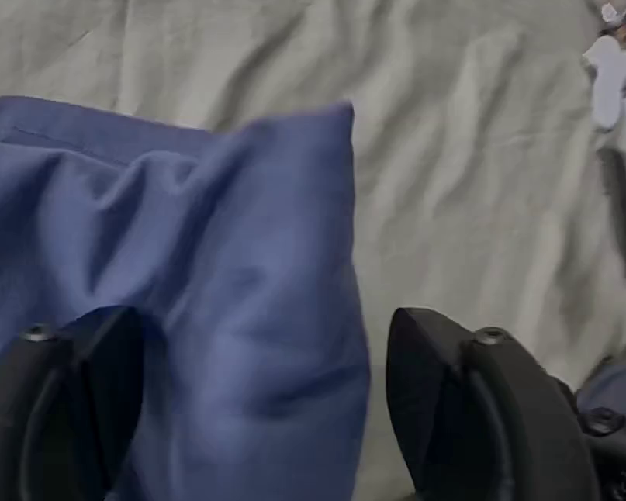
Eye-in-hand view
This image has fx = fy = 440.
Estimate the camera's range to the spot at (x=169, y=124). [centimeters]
Approximately 18.4 cm.
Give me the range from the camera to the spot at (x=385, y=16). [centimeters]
Approximately 27.6 cm.
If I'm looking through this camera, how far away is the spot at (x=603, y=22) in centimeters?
Approximately 56.2 cm.
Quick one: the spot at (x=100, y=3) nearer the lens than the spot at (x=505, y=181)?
Yes.
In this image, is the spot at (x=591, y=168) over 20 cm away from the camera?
Yes.
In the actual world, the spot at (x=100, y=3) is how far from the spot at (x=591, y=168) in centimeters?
Approximately 50.4 cm.
